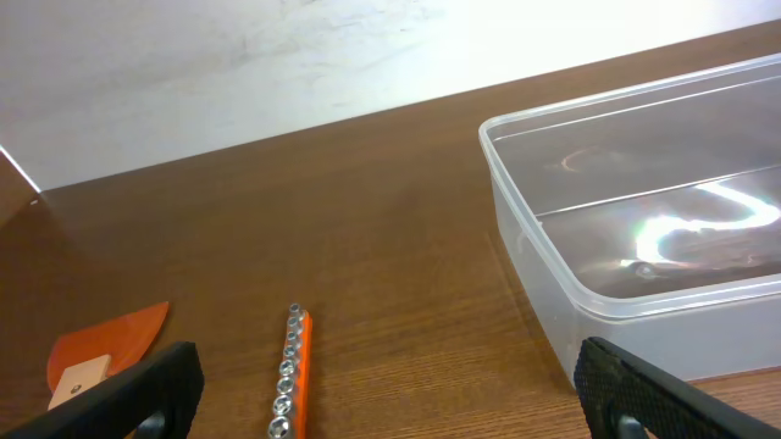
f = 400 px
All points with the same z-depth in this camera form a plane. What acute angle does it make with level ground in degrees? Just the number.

53

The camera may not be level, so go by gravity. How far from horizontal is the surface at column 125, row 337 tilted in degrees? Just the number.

0

